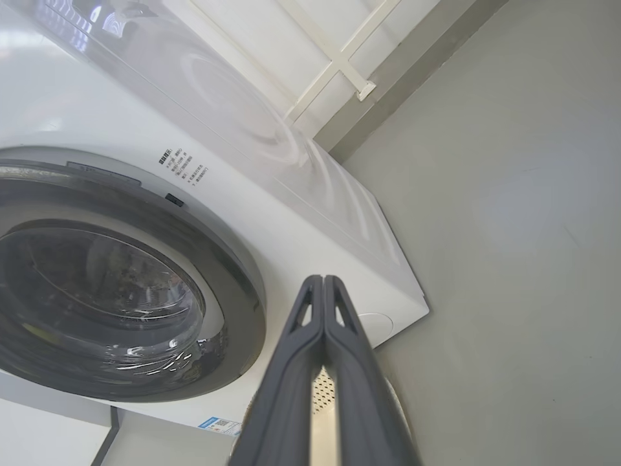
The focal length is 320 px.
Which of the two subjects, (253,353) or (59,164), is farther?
(253,353)

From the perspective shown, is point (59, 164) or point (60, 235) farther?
point (60, 235)

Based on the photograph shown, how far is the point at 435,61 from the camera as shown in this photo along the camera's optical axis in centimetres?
104.7

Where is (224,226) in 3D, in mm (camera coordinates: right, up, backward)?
(-107, 8, -396)

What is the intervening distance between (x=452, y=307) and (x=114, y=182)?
20.88 inches

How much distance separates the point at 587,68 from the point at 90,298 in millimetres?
1013

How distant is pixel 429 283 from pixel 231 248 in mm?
404

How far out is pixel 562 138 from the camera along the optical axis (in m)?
0.554

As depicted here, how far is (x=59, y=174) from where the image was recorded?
0.985ft

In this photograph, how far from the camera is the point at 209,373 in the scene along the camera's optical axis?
0.522 metres

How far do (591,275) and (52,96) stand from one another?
662 mm

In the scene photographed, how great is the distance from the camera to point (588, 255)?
0.424 meters

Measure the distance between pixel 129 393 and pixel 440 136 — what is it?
913 mm

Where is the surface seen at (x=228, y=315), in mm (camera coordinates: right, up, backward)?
(-111, -112, -431)

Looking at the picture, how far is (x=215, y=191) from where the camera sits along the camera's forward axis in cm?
37.1

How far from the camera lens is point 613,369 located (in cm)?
34.1

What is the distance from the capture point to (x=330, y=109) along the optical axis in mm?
1203

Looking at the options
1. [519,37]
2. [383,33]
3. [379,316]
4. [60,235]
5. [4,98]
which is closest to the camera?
[4,98]

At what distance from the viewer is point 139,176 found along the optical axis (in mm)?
349

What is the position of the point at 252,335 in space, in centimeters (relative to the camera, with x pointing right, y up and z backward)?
(-8.3, -14.8, -45.8)

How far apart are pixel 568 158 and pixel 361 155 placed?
2.266ft

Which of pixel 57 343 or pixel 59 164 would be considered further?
pixel 57 343

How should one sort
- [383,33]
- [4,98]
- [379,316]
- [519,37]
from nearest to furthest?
[4,98] < [379,316] < [519,37] < [383,33]
